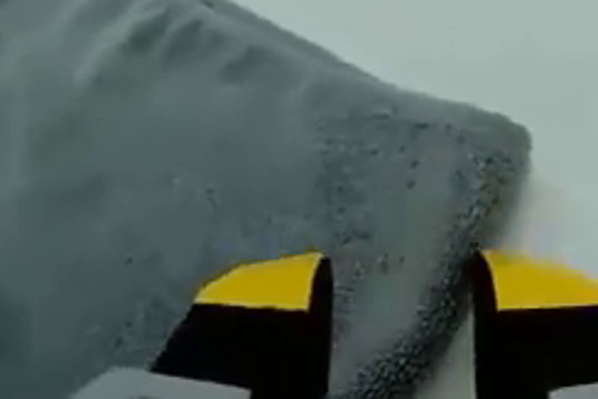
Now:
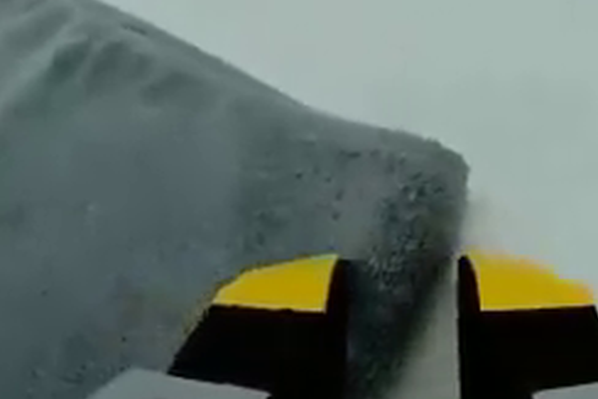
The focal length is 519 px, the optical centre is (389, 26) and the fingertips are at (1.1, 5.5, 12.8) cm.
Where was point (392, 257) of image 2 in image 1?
[460, 221]
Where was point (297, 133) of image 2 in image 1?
[373, 107]
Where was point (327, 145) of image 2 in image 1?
[401, 118]
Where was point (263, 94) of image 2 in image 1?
[339, 69]
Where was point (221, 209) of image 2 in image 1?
[302, 182]
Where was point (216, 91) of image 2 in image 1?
[295, 67]
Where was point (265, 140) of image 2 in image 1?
[343, 114]
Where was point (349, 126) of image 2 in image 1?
[422, 99]
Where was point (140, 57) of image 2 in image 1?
[217, 33]
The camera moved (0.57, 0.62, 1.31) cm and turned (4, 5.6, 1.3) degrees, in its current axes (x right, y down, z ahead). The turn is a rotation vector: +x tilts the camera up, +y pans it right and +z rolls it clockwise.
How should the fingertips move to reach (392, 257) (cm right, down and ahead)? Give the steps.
Match in image 1: (460, 221)
Lens distortion: too large to triangulate
Estimated depth: about 11.7 cm
Right of the camera: about 0.1 cm
Down from the camera: about 5.6 cm
Offset = (right, down, depth) - fingertips = (0.1, 5.6, 11.7) - (1.1, 5.5, 12.8) = (-1.0, 0.1, -1.1) cm
Is that point where the fingertips would close? yes
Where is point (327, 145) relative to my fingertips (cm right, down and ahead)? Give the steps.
Match in image 1: (401, 118)
Lens distortion: too large to triangulate
Estimated depth: about 14.4 cm
Right of the camera = (x - centre x) * depth / focal length = (327 - 389) * 14.4 / 519 = -1.7 cm
Down from the camera = (y - centre y) * depth / focal length = (145 - 26) * 14.4 / 519 = 3.3 cm
Offset = (right, down, depth) - fingertips = (-1.7, 3.3, 14.4) - (1.1, 5.5, 12.8) = (-2.8, -2.2, 1.6) cm
Is that point where the fingertips would close? no
